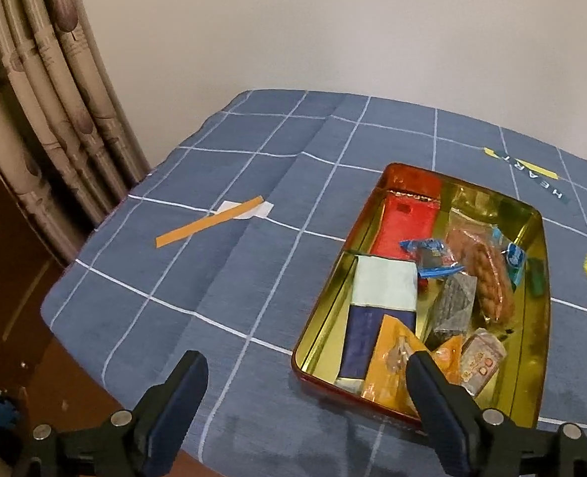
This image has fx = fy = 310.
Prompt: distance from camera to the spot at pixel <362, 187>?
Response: 360mm

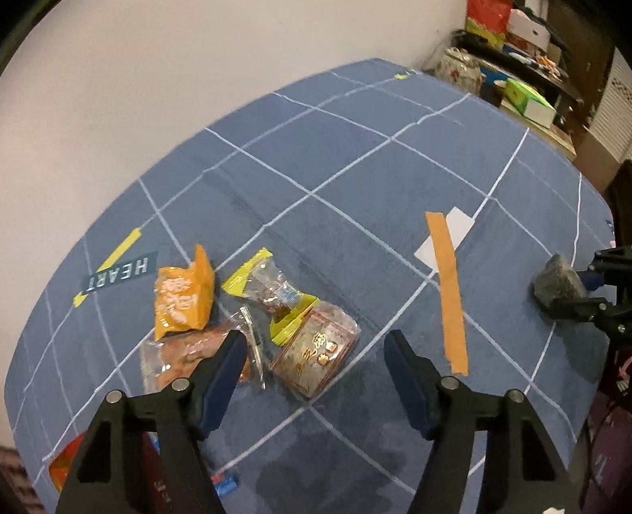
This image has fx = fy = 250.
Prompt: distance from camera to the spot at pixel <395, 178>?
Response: 227mm

